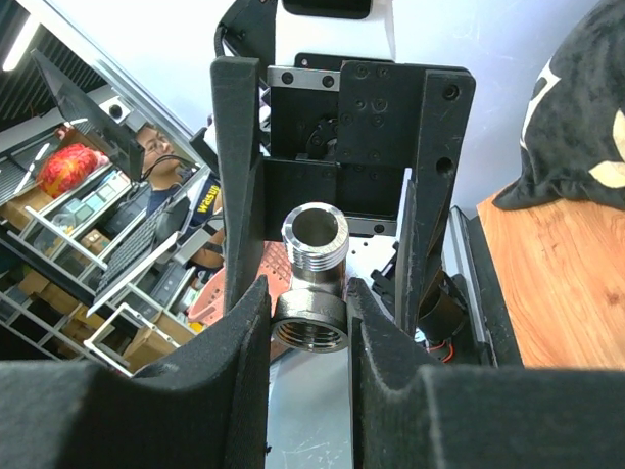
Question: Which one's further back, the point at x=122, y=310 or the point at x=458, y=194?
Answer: the point at x=122, y=310

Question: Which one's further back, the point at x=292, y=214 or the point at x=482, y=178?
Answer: the point at x=482, y=178

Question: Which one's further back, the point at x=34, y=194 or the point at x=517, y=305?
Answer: the point at x=34, y=194

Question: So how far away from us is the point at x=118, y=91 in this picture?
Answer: ~0.806 metres

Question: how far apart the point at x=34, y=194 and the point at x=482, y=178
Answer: ~4.652 metres

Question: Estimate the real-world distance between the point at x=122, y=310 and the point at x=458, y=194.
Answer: ~4.112 metres

